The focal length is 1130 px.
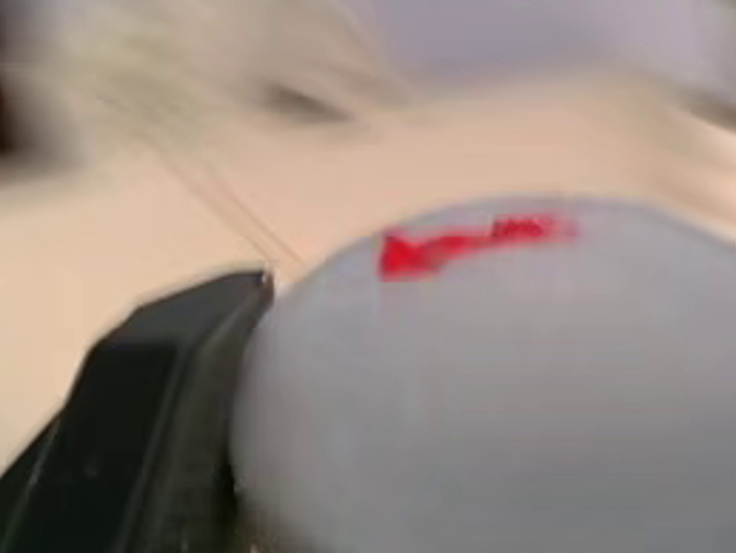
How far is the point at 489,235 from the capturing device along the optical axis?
0.097 meters

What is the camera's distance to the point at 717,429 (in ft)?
0.247

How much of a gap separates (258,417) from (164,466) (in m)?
0.013

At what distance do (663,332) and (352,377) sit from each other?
2.4 cm

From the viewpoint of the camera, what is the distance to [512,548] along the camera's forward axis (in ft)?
0.226

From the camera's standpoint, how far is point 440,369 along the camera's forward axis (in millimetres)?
83

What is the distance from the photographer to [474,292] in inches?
3.54

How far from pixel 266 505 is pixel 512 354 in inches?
0.82

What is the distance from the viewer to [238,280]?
9.4 cm

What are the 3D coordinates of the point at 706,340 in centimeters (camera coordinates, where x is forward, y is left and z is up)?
(8.2, -2.5, -0.5)

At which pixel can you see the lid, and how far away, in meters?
[554,440], 0.076 meters

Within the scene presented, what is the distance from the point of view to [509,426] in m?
0.077

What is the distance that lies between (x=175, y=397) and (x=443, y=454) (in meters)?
0.018

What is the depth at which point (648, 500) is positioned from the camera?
0.071 meters

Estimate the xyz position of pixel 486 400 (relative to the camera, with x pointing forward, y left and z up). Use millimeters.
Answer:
(79, -9, -9)
